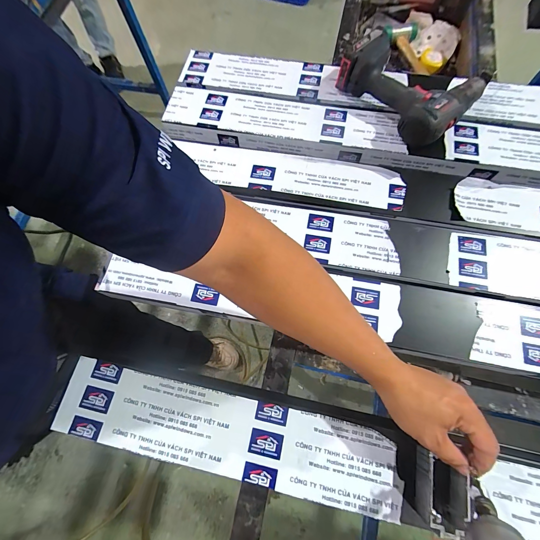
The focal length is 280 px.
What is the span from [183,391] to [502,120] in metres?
0.761

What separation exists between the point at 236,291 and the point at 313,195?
29.0cm

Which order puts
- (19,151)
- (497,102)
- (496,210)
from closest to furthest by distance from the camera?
(19,151)
(496,210)
(497,102)

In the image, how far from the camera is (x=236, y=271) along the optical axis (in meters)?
0.269

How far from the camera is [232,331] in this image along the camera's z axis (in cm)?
130.6

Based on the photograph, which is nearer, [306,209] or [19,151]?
[19,151]

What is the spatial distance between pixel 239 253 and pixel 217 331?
1.124 metres

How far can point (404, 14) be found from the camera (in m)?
0.904

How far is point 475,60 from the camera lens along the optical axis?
0.672m

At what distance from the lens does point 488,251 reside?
454 mm

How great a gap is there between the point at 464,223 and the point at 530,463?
13.68 inches

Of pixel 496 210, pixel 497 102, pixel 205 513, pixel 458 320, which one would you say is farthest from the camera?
pixel 205 513

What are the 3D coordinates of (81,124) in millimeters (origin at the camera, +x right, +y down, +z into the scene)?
(-112, -86, 165)

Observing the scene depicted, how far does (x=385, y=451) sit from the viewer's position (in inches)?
14.36

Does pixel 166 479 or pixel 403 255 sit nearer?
pixel 403 255

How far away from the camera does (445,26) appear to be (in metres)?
0.798

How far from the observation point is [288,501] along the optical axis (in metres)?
1.082

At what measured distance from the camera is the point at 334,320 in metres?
0.293

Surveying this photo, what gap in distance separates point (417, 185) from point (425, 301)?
21.4 cm

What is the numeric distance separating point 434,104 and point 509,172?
19.9 cm

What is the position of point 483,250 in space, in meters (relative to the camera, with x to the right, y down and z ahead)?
(0.349, -0.031, 0.454)

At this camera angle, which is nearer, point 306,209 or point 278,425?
point 278,425

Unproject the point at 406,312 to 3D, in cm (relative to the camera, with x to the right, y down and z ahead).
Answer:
(20.9, 6.5, 42.5)
